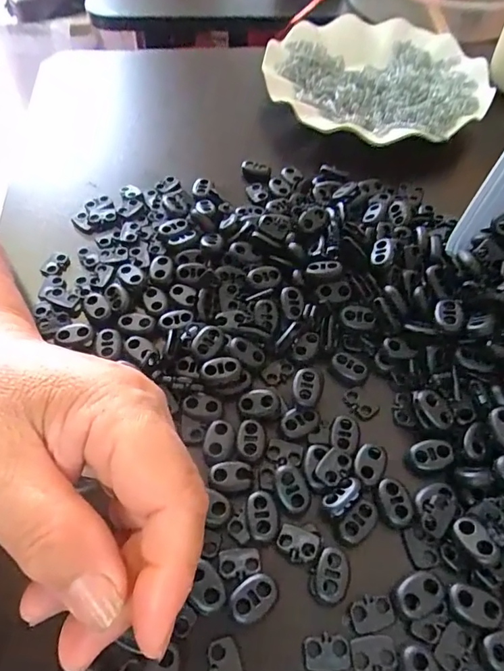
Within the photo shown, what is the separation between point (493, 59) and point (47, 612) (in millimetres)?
507

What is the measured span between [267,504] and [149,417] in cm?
9.1

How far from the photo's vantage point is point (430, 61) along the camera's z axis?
1.348 feet

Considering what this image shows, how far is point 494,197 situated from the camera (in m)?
0.245

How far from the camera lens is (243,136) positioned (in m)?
0.511

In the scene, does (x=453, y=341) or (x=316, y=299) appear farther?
(x=316, y=299)

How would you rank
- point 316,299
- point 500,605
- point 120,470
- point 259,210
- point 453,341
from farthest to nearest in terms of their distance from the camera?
1. point 259,210
2. point 316,299
3. point 453,341
4. point 500,605
5. point 120,470

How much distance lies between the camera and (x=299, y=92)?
37.9 cm

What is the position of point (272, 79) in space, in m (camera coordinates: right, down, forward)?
(0.017, -0.211, 0.390)

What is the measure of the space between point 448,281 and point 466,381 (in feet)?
0.175

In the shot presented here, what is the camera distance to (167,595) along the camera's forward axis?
0.128 meters

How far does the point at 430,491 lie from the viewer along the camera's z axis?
21.5 cm

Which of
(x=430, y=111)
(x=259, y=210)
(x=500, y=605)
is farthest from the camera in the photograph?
(x=430, y=111)

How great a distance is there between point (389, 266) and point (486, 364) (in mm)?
73

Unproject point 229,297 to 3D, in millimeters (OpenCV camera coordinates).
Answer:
(-13, -22, 273)

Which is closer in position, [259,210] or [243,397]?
[243,397]

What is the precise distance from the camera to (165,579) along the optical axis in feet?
0.420

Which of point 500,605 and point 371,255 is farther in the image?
point 371,255

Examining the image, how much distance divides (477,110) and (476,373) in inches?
9.53

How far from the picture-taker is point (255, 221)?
0.297 metres

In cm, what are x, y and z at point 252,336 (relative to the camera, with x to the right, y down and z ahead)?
(0.0, 0.1, 25.3)

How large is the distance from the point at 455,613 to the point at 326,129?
31.4 cm

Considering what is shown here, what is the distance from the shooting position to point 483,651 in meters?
0.183
